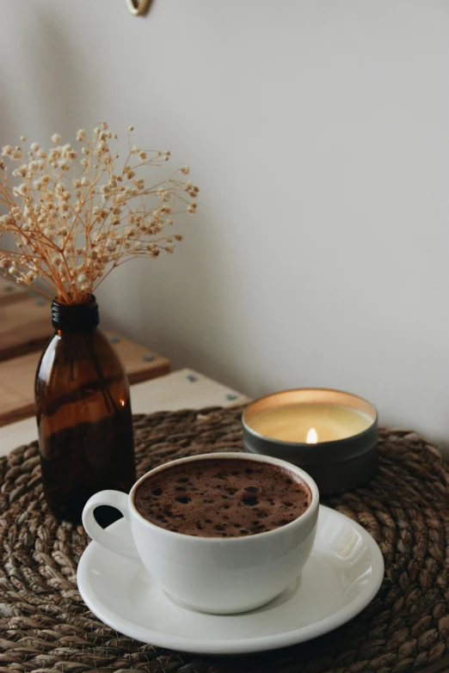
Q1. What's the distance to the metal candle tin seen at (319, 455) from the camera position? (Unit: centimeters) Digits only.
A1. 76.4

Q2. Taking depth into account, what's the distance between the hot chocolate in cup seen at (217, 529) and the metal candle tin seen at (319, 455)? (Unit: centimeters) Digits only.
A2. 16.0

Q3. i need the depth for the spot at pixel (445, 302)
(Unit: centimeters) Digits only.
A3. 81.6

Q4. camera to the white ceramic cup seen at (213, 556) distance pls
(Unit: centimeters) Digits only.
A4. 60.1

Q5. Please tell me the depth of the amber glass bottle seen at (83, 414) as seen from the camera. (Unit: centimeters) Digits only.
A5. 76.6

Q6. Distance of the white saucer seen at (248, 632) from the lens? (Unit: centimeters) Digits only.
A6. 61.5

